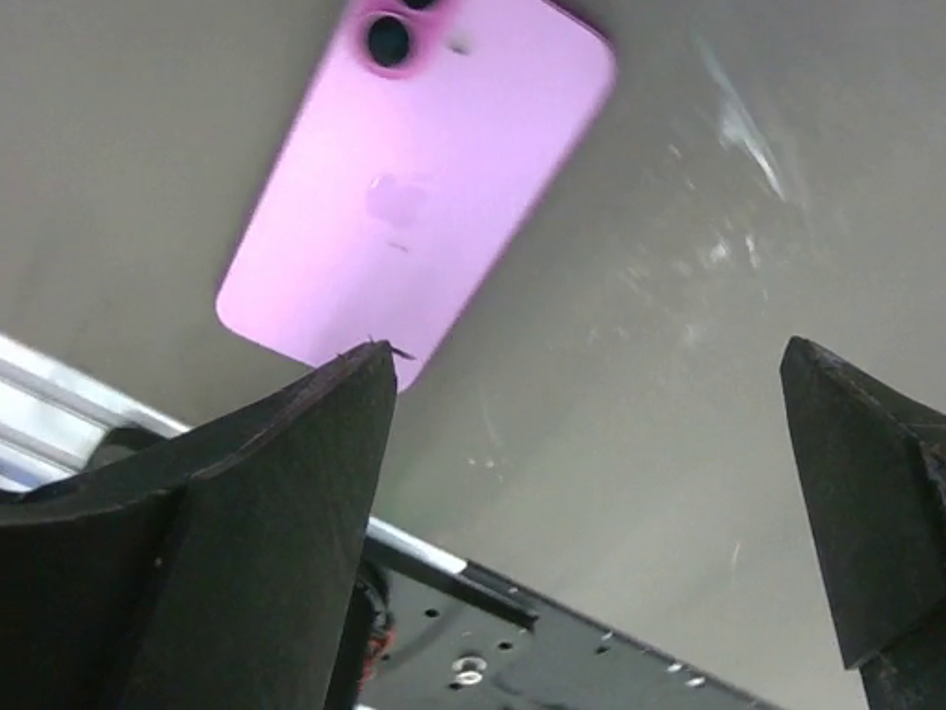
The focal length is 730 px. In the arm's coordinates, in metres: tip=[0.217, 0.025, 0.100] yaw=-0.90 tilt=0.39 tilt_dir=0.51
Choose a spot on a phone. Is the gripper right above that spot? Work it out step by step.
Phone: pixel (457, 88)
Going straight down, the gripper lands at: (570, 196)
Offset right in the picture: about -0.031 m
Offset up in the picture: about 0.037 m
Picture right, in the arm's axes = (cos(yaw), sin(yaw)) = (cos(-0.90), sin(-0.90)) = (0.622, -0.783)
Picture up, in the arm's axes = (-sin(yaw), cos(yaw)) = (0.783, 0.622)
Move = offset right * picture right + offset up * picture up = -0.031 * (0.622, -0.783) + 0.037 * (0.783, 0.622) = (0.010, 0.047) m
New position = tip + move = (0.217, 0.025) + (0.010, 0.047) = (0.227, 0.072) m
Length of the move = sqrt(0.010^2 + 0.047^2) = 0.048 m
Lined up (within 0.02 m)? 0.048 >= 0.02, so no
